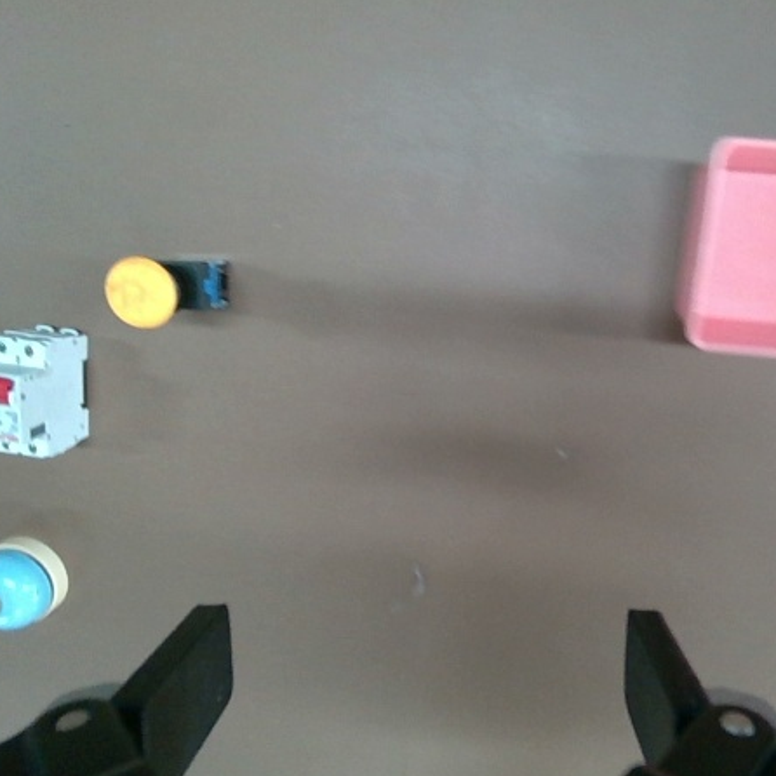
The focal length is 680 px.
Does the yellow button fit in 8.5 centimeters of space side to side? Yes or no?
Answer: yes
